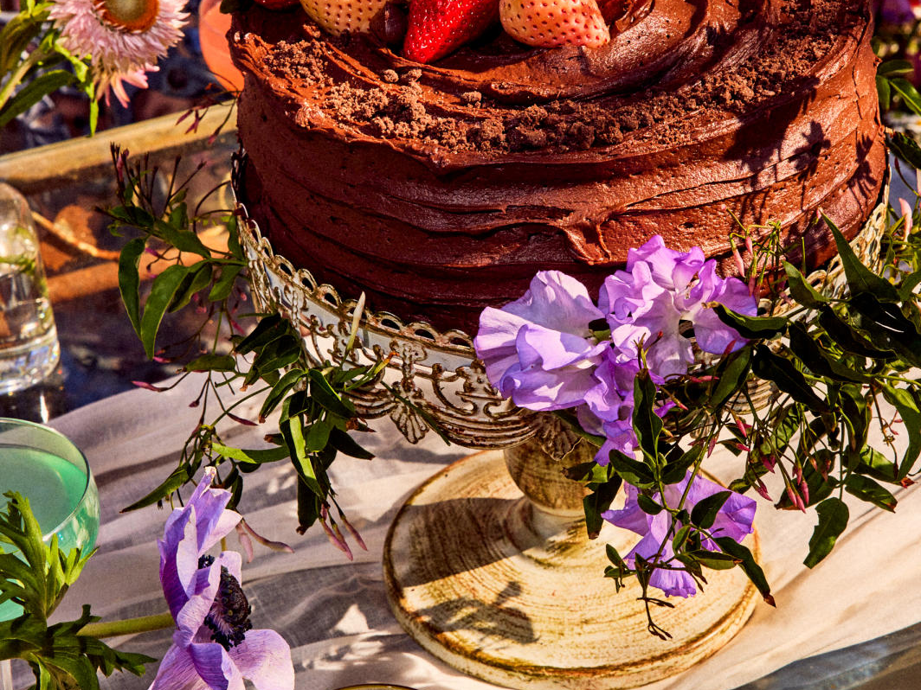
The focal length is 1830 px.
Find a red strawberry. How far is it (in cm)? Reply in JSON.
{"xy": [452, 1], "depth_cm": 63.2}
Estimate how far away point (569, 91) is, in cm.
62.8
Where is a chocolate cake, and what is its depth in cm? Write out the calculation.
Location: (575, 120)
Endpoints: (242, 198), (871, 47)
Size in pixels = √((871 − 242)² + (198 − 47)²) = 647 px
True size ≈ 22.2 cm
Distance from the camera = focal length × true size / size in pixels = 1830 × 22.2 / 647 = 62.8 cm
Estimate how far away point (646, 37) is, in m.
0.64
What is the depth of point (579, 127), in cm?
60.5
